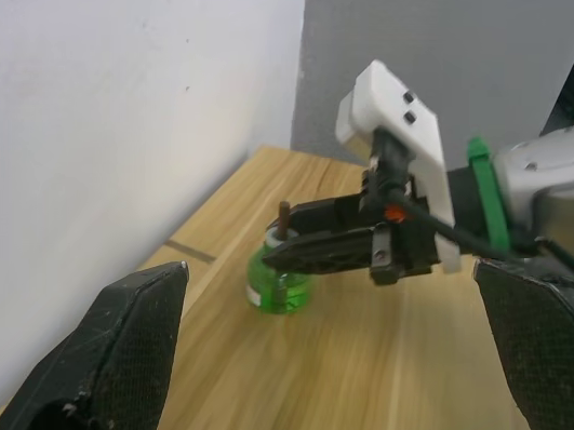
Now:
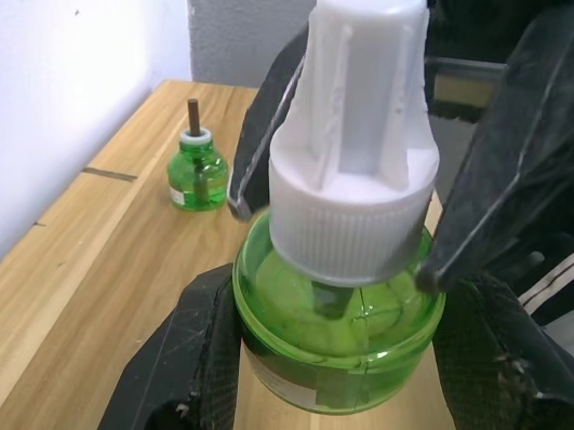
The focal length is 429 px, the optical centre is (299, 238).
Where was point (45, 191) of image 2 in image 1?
[127, 262]
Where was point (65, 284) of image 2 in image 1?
hidden
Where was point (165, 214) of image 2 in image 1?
[236, 311]
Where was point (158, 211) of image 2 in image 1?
[229, 305]
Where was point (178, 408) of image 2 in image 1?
on the gripper
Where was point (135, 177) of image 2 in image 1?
[214, 258]
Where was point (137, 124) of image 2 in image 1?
[228, 194]
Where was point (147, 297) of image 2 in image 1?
[199, 416]
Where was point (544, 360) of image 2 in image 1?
on the gripper
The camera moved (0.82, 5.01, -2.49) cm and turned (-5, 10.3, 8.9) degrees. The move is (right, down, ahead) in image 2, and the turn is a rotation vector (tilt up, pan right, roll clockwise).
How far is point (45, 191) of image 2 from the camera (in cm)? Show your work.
Match in image 1: (127, 262)
Lens distortion: small
Corrected for the turn = (127, 262) rotated by (5, -10.3, -8.9) degrees = (34, 260)
Disparity in y = 260 - 191 = 69 px
Pixels from centre = 260 - 238 = 22 px
Depth = (focal length × move down - pixels from centre × move ahead) / disparity = (429 × 5.01 - 22 × (-2.49)) / 69 = (2149.29 - (-54.78)) / 69 = 2204.07 / 69 = 31.9 cm
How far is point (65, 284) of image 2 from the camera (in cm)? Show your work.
Match in image 1: hidden, so can't triangulate
Depth by eye ≈ 24.4 cm
